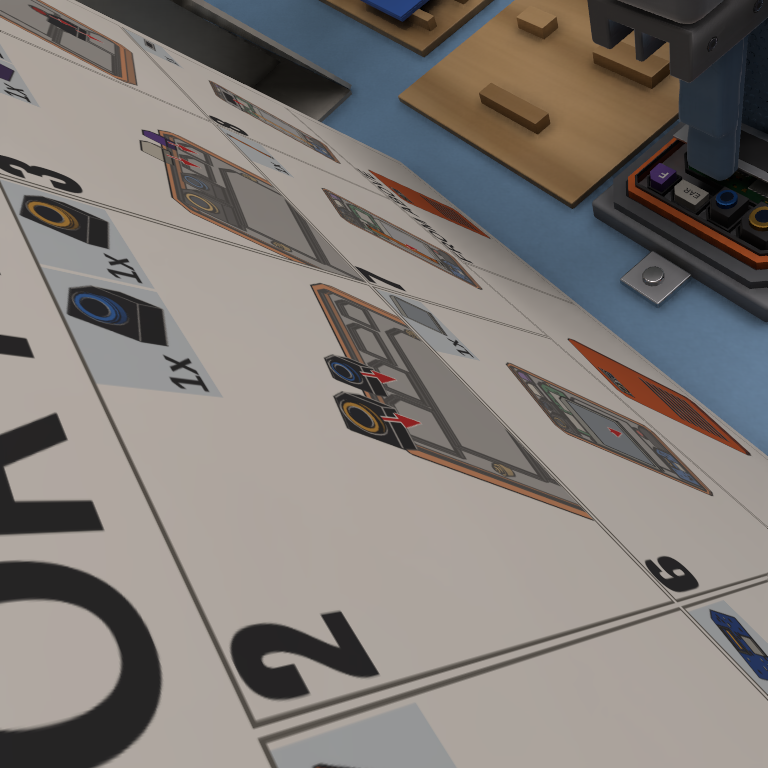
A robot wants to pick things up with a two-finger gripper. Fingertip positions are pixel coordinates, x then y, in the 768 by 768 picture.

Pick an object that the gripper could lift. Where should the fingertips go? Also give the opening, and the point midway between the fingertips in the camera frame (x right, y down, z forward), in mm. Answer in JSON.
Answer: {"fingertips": [[517, 43], [558, 6]], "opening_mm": 35, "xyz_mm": [97, -225, 450]}

